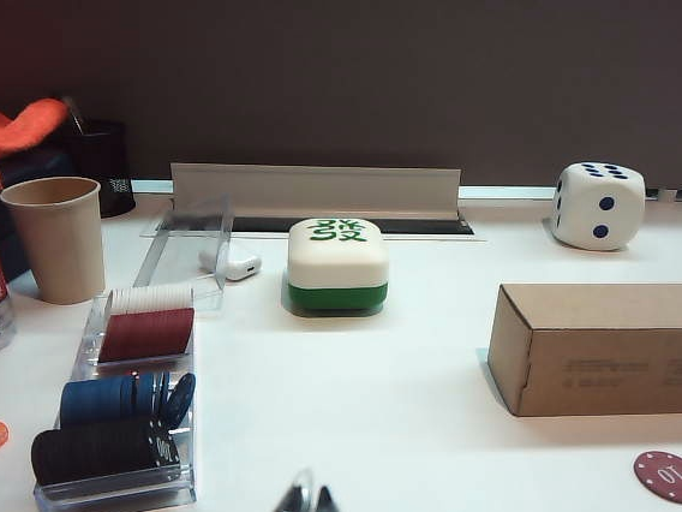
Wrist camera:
| forward gap from the fingertips along the gripper's axis to the paper cup seen at (55, 210) | 13.4 inches |
| the red chip seen at (671, 477) left/right of gripper | right |
| measured fingertip distance to the box seen at (575, 349) | 11.3 inches |
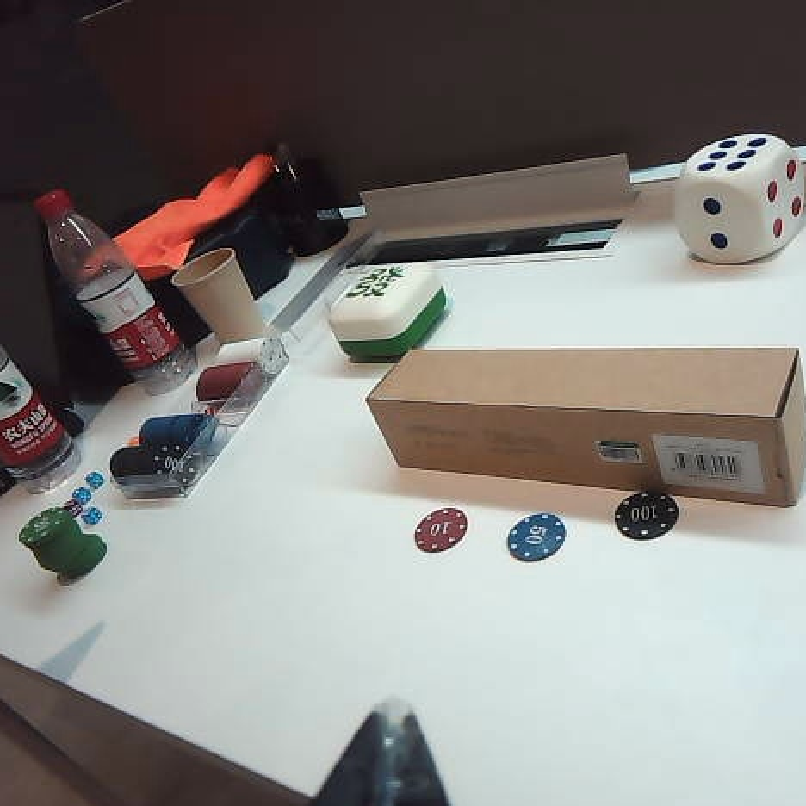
| forward gap from the fingertips along the gripper's axis to the box seen at (698, 421) | 12.4 inches |
| the blue chip seen at (536, 534) left/right of gripper | right |
| measured fingertip distance to the black chip seen at (644, 515) | 16.0 inches |
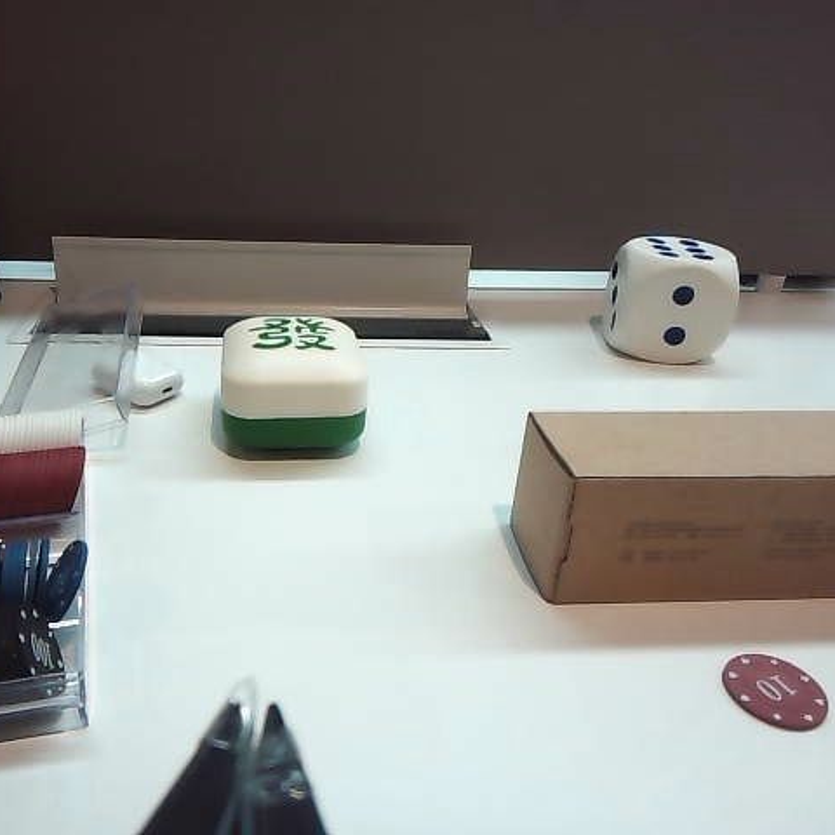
| forward gap from the fingertips along the gripper's axis to the box seen at (637, 505) | 8.6 inches |
| the red chip seen at (781, 694) left/right of gripper | right |
